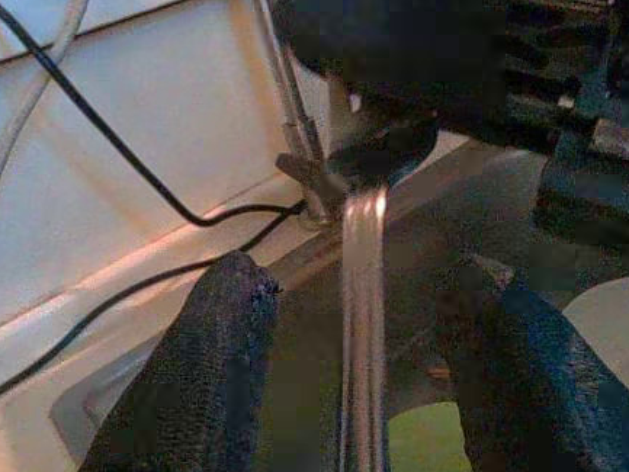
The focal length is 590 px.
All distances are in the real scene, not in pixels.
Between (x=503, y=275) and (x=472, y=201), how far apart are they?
1.521ft

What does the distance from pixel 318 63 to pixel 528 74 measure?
5.6 centimetres

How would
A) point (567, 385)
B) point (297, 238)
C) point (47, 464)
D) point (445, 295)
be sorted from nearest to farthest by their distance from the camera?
point (567, 385) → point (445, 295) → point (47, 464) → point (297, 238)

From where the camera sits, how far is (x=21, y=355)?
0.417 meters

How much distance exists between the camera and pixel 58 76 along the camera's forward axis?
1.063ft

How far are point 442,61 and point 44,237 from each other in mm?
362

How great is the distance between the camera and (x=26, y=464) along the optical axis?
1.111ft

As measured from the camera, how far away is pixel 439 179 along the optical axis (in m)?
0.530

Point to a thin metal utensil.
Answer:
(358, 330)

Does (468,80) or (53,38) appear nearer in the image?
(468,80)

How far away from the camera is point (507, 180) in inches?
21.51

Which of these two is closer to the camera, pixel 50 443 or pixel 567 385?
pixel 567 385

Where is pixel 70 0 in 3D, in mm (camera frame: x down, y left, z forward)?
(-149, 155, 371)

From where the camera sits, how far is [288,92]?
462 mm

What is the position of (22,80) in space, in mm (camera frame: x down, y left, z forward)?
(-99, 187, 373)

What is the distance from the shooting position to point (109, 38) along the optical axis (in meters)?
0.410

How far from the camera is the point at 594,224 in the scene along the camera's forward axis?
12.6cm

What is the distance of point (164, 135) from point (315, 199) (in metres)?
0.131
